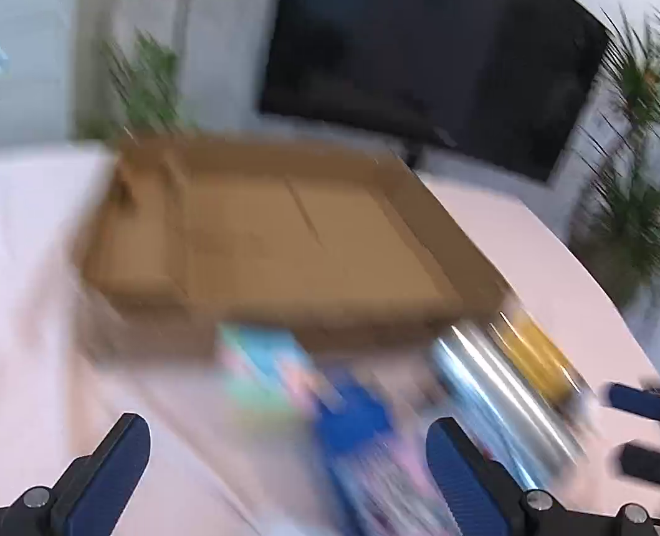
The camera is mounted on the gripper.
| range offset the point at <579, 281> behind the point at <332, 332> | 390 millimetres |
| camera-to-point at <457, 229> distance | 506 millimetres |
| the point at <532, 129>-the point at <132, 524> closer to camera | The point at <132, 524> |
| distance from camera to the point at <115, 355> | 286 millimetres |
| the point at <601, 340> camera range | 572 millimetres |
